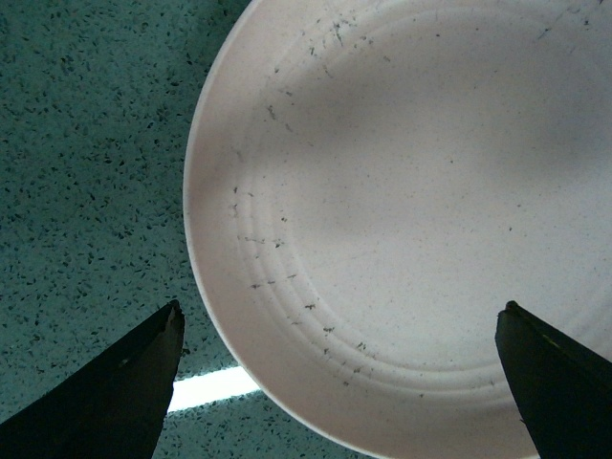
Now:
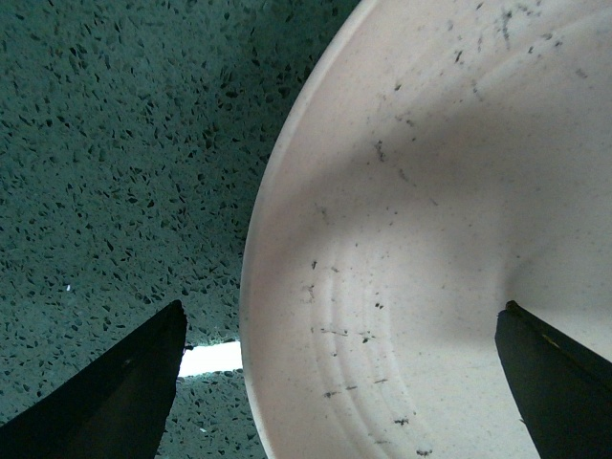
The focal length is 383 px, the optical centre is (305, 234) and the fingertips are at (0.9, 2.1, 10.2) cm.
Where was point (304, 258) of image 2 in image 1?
[228, 185]
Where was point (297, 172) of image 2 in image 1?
[215, 122]
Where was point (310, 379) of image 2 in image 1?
[239, 273]
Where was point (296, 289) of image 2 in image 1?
[224, 206]
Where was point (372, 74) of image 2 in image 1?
[257, 62]
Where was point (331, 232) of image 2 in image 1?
[245, 168]
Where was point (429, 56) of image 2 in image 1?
[294, 51]
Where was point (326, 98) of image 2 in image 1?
[228, 74]
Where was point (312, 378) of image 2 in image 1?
[241, 272]
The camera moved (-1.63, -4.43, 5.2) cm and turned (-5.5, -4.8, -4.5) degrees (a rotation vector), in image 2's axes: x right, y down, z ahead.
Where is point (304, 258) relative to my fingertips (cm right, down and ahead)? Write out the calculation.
In image 1: (228, 185)
Lens distortion: small
Corrected for the turn = (228, 185) rotated by (5.5, 4.8, 4.5) degrees = (265, 143)
Parallax in y = 143 − 258 = -115 px
Pixels from centre = 143 − 234 = -91 px
Depth = (focal length × move down − pixels from centre × move ahead) ÷ parallax = (383 × (-4.43) − (-91) × 5.2) ÷ (-115) = (-1696.69 − (-473.2)) ÷ (-115) = -1223.49 ÷ (-115) = 10.6 cm
Right of the camera = (x − centre x) × depth ÷ focal length = (304 − 305) × 10.6 ÷ 383 = 0.0 cm
Down from the camera = (y − centre y) × depth ÷ focal length = (258 − 234) × 10.6 ÷ 383 = 0.7 cm
From the fingertips = (right, down, depth) − fingertips = (0.0, 0.7, 10.6) − (0.9, 2.1, 10.2) = (-0.9, -1.4, 0.4) cm
Between the fingers? maybe
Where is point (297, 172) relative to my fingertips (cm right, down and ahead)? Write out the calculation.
In image 1: (215, 122)
Lens distortion: small
Corrected for the turn = (215, 122) rotated by (5.5, 4.8, 4.5) degrees = (256, 77)
Parallax in y = 77 − 172 = -95 px
Pixels from centre = 77 − 234 = -157 px
Depth = (focal length × move down − pixels from centre × move ahead) ÷ parallax = (383 × (-4.43) − (-157) × 5.2) ÷ (-95) = (-1696.69 − (-816.4)) ÷ (-95) = -880.29 ÷ (-95) = 9.3 cm
Right of the camera = (x − centre x) × depth ÷ focal length = (297 − 305) × 9.3 ÷ 383 = -0.2 cm
Down from the camera = (y − centre y) × depth ÷ focal length = (172 − 234) × 9.3 ÷ 383 = -1.5 cm
From the fingertips = (right, down, depth) − fingertips = (-0.2, -1.5, 9.3) − (0.9, 2.1, 10.2) = (-1.1, -3.6, -0.9) cm
Between the fingers? no
